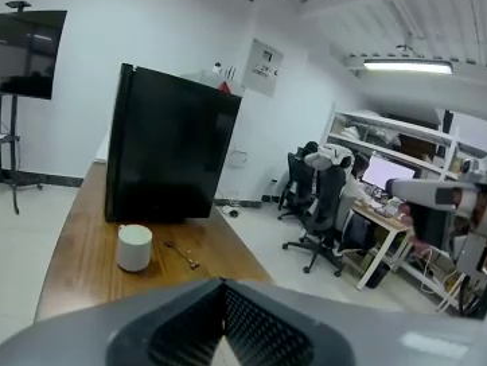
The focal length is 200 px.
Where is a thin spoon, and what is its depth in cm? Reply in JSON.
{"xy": [179, 252], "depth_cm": 58.7}
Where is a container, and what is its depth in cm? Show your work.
Location: (135, 248)
Endpoints: (117, 247), (151, 250)
Size in pixels = √((151 − 117)² + (250 − 247)²) = 34 px
Actual size ≈ 7.9 cm
Depth = focal length × actual size / size in pixels = 200 × 7.9 / 34 = 46.5 cm
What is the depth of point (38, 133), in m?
1.723
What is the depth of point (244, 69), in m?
2.146
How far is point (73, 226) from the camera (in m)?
0.536
